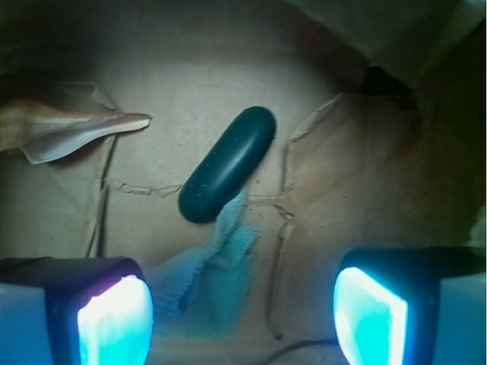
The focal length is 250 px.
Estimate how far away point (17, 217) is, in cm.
13.6
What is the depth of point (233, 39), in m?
0.13
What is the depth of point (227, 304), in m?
0.14
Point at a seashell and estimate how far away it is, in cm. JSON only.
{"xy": [68, 128], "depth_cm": 12.3}
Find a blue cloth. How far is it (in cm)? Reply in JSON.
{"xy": [217, 277], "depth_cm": 13.4}
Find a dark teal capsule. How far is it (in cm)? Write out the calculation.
Location: (228, 162)
Edges: (187, 220), (270, 111)
Size in pixels = √((270 - 187)² + (220 - 111)²) = 137 px
Actual size ≈ 7.2 cm
Distance from the camera = focal length · actual size / size in pixels = 250 · 7.2 / 137 = 13.1 cm
